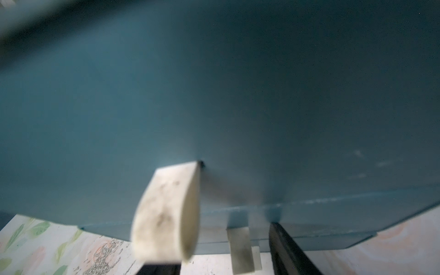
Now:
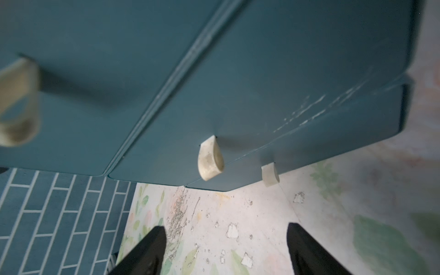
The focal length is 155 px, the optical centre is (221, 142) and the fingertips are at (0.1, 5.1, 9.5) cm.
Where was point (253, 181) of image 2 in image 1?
[222, 252]
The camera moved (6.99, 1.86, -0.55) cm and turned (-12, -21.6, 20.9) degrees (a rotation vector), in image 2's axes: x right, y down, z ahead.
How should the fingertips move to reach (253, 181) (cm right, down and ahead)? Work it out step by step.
Same point in image 1: (222, 252)
Lens distortion: small
Without the rotation = (222, 252) rotated by (12, 21.6, -20.9) degrees = (314, 201)
Shift in x = 314 - 253 = 61 px
Pixels from centre = 314 - 221 = 93 px
Depth = (focal length * move right - pixels from centre * move ahead) / shift = (155 * 6.99 - 93 * (-0.55)) / 61 = (1083.45 - (-51.15)) / 61 = 1134.6 / 61 = 18.6 cm
Right of the camera: about 3.8 cm
Down from the camera: about 4.4 cm
Offset = (right, down, depth) - fingertips = (3.8, 4.4, 18.6) - (0.1, 5.1, 9.5) = (3.7, -0.7, 9.1) cm
If I closed now, would that point be between the fingertips? no
